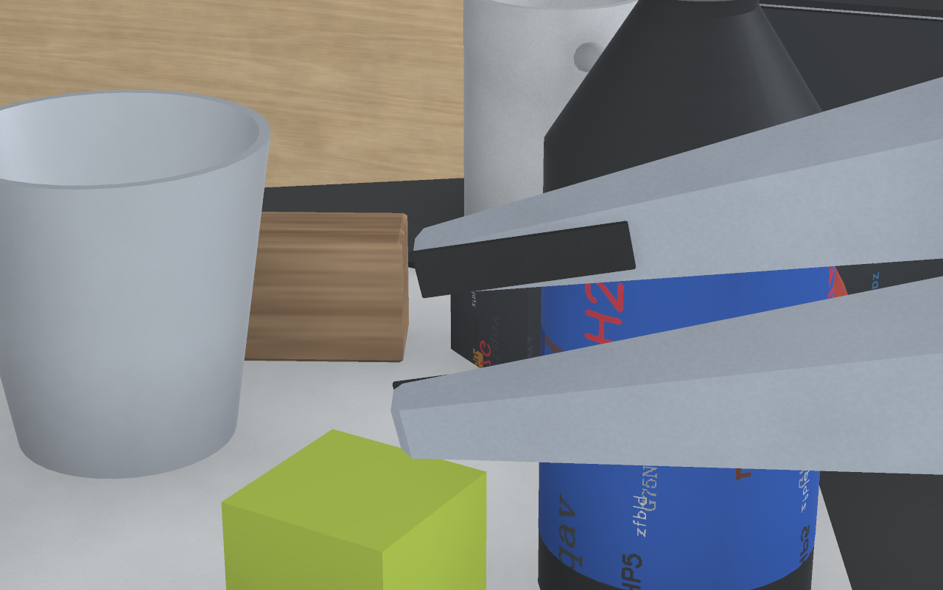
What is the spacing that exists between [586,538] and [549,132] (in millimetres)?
93

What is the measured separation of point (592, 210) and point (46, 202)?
19.2 cm

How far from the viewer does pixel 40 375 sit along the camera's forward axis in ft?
1.691

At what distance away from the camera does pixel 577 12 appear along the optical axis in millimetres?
657

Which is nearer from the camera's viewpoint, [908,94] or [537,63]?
[908,94]

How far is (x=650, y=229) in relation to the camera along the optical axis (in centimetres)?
34.2

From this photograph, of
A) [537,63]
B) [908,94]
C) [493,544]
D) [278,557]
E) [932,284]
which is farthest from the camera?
[537,63]

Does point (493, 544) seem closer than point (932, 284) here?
No

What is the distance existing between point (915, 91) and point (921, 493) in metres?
0.202

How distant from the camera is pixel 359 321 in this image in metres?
0.593

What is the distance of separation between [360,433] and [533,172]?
0.520 feet

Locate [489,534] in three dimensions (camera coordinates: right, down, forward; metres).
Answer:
(0.005, 0.061, 0.500)

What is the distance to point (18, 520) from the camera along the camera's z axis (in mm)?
507

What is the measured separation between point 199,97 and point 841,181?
26.5 centimetres

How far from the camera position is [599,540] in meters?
0.445

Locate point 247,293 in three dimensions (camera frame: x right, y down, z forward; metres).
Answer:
(-0.061, 0.000, 0.534)

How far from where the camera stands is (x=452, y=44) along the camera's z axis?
3.015 metres

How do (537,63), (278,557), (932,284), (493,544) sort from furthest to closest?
(537,63) → (493,544) → (278,557) → (932,284)

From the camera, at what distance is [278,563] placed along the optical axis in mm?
424

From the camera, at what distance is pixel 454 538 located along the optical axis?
433 millimetres

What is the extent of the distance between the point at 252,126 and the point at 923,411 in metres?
0.288

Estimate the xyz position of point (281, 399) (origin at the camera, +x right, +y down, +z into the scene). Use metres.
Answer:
(-0.056, 0.031, 0.575)

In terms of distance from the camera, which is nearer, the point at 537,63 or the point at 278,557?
the point at 278,557
